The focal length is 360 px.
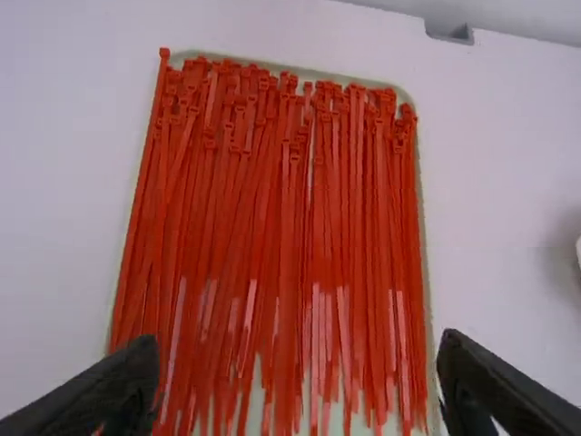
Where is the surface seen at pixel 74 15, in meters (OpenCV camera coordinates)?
(-0.220, -0.202, 0.345)

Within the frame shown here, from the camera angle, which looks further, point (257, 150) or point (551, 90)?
point (551, 90)

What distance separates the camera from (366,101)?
37.9 cm

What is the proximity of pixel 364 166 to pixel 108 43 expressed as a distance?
0.912 feet

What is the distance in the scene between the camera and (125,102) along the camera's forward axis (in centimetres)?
32.6

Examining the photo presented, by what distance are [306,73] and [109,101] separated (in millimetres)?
194

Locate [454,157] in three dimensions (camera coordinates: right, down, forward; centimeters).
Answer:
(16.9, -6.9, 38.3)

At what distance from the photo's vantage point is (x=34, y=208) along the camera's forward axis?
282 mm

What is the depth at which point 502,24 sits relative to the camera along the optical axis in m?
0.471

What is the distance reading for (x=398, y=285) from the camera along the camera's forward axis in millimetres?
316

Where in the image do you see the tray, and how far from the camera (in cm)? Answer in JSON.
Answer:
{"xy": [348, 421], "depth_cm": 28.0}

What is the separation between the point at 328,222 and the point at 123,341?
0.627 ft

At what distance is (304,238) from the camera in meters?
0.314

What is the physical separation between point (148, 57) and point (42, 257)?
0.209m

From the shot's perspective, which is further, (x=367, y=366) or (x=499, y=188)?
(x=499, y=188)

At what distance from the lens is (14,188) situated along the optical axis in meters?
0.284

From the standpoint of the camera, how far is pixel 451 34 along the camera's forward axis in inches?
17.87

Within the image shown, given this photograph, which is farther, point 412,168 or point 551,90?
point 551,90
